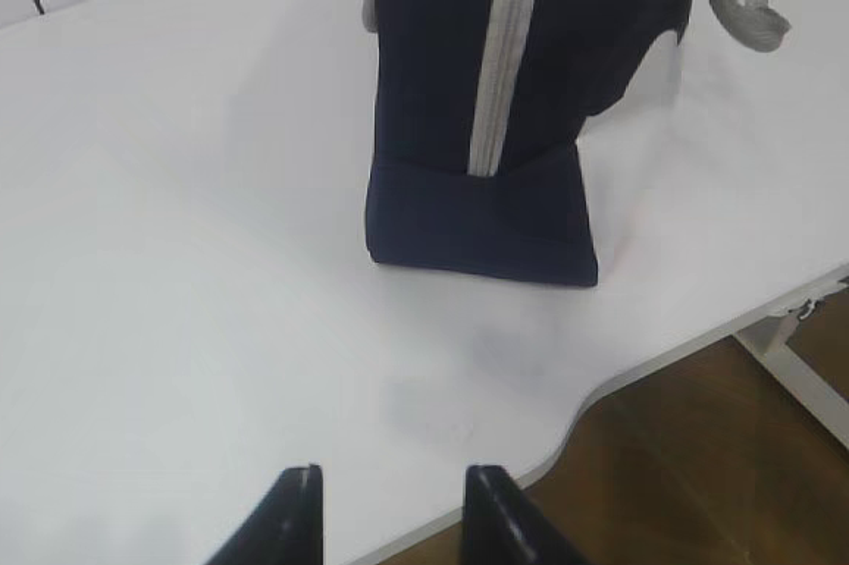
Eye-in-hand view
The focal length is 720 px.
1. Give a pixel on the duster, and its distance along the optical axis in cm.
There isn't a duster in this view.
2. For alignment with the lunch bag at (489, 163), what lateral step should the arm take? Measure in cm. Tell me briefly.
Something like 5.0 cm to the right.
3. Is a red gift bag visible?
no
